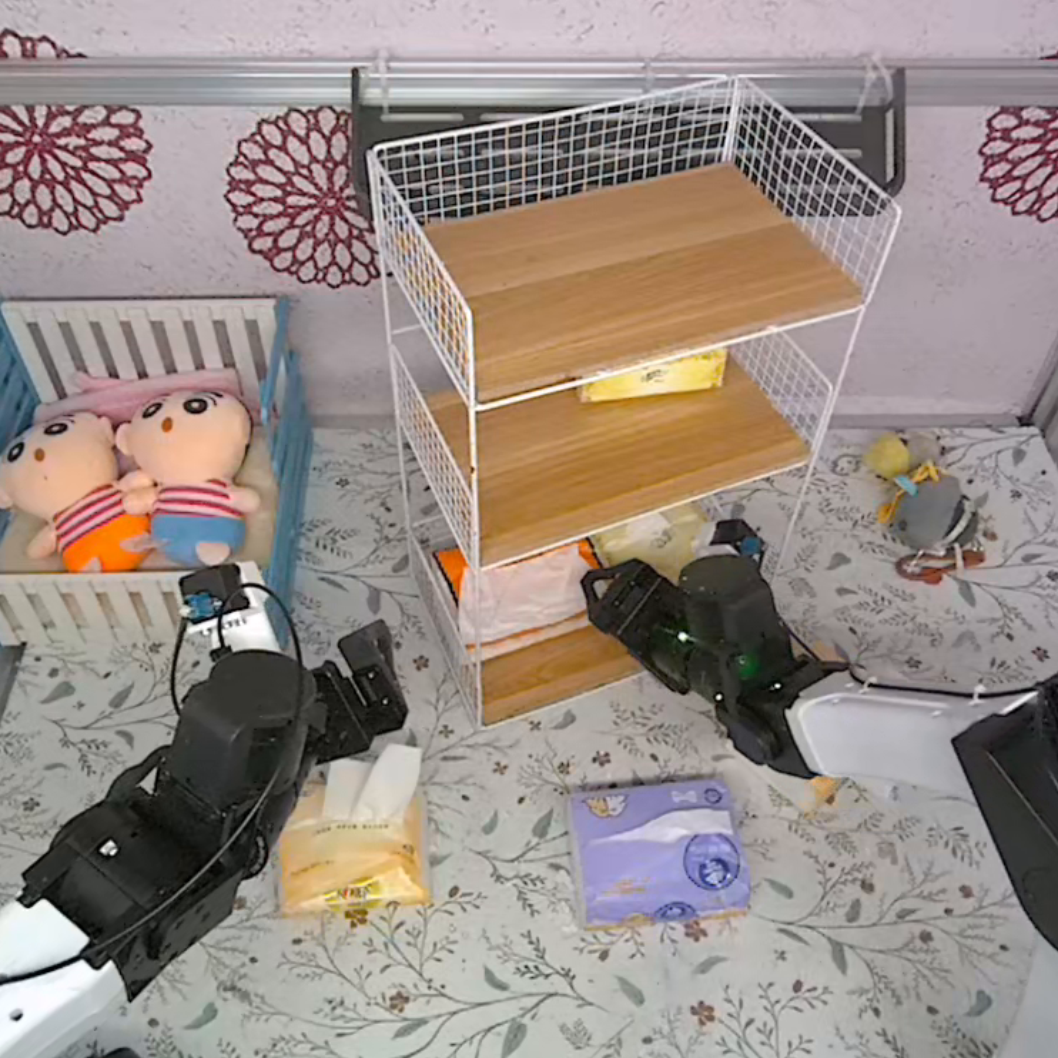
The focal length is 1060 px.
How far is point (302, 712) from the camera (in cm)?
55.4
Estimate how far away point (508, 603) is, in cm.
97.8
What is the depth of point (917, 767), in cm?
61.8
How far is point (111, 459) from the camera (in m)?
1.041
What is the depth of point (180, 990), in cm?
84.5
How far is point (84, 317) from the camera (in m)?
1.065
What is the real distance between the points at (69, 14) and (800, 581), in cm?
87.1
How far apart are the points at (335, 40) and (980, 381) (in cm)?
82.6
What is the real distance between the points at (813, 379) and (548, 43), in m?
0.392
